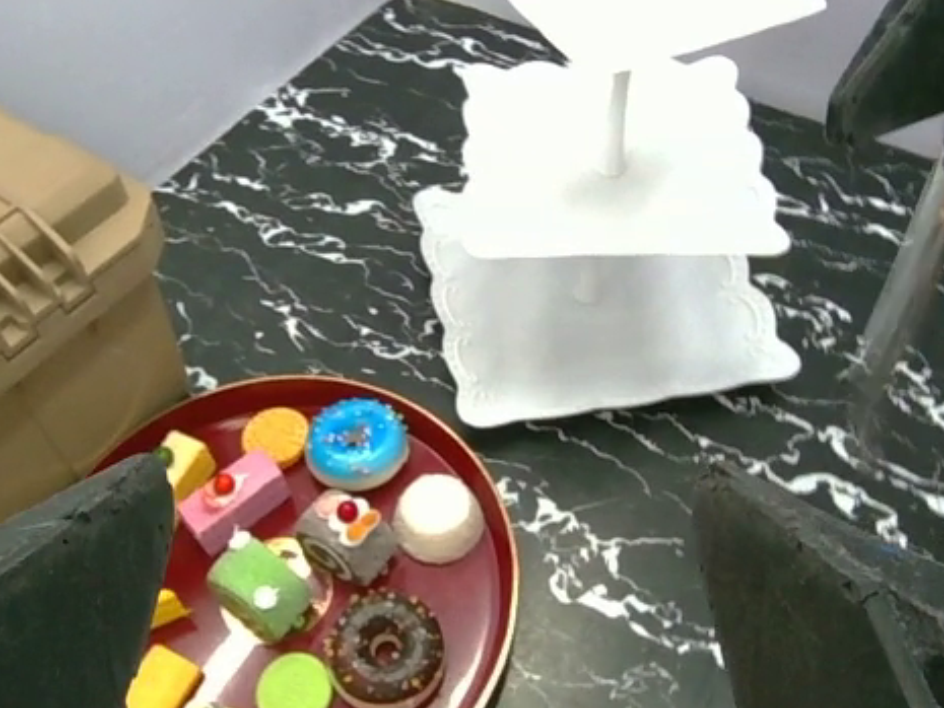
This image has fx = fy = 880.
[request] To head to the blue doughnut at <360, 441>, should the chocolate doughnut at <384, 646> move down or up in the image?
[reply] Up.
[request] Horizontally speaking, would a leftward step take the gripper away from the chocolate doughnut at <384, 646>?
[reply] No.
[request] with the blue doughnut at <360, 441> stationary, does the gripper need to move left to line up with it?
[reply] Yes.
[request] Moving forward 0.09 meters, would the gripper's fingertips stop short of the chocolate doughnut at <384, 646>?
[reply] Yes.
